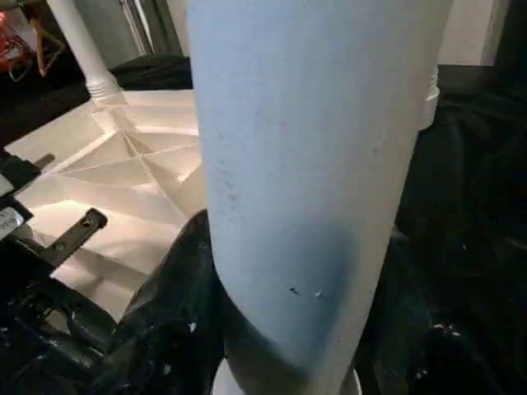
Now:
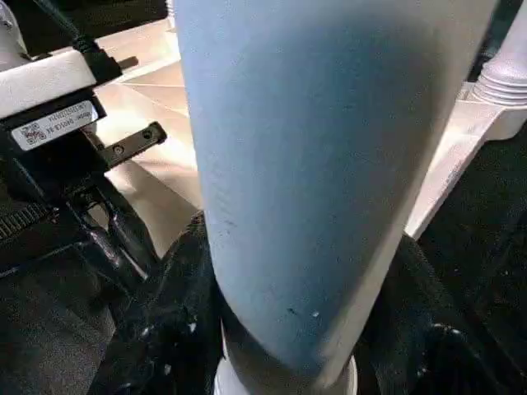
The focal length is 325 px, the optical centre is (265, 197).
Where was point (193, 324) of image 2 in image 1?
on the gripper
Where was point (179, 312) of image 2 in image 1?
on the gripper
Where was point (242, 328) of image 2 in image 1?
on the gripper
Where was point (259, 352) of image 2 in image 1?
on the gripper
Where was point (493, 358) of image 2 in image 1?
on the gripper
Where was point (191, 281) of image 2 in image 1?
on the gripper
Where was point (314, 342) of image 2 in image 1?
on the gripper
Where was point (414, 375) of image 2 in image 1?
on the gripper
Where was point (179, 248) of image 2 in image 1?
on the gripper
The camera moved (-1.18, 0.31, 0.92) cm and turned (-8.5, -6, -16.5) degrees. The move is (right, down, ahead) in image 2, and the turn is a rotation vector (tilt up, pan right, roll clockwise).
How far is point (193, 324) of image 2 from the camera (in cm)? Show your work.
Match in image 1: it moves with the camera, so can't triangulate
Depth by eye ≈ 6.0 cm
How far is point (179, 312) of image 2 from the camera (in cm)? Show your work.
Match in image 1: it moves with the camera, so can't triangulate
Depth by eye ≈ 6.0 cm
